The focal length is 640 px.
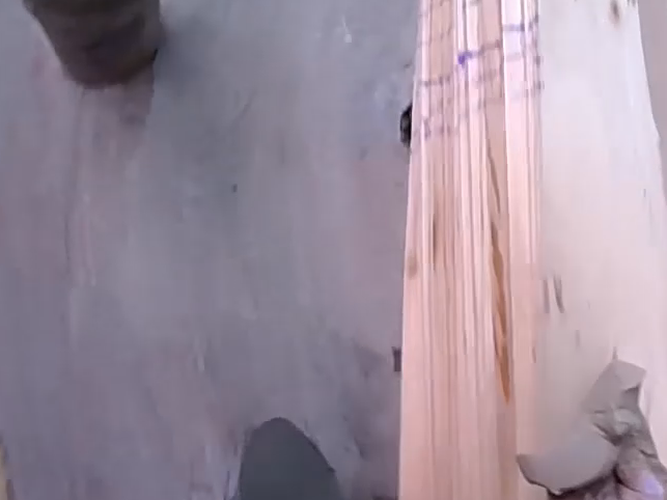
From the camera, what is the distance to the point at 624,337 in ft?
1.986

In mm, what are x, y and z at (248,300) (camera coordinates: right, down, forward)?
(-180, 102, 1337)

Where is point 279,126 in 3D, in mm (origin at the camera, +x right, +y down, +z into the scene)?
(-128, -276, 1414)

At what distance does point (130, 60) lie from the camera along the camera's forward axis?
130.9 cm

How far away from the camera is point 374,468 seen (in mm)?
1341

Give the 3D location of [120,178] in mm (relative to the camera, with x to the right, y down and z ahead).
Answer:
(-470, -158, 1335)

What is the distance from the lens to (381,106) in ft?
4.923

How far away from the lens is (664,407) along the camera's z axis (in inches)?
23.95

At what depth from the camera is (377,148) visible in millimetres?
1489

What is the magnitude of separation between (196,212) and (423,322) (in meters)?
0.668

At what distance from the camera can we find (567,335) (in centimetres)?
60.2

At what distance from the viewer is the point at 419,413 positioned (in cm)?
83.7

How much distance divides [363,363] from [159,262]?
1.621 feet

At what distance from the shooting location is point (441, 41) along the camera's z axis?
0.879m
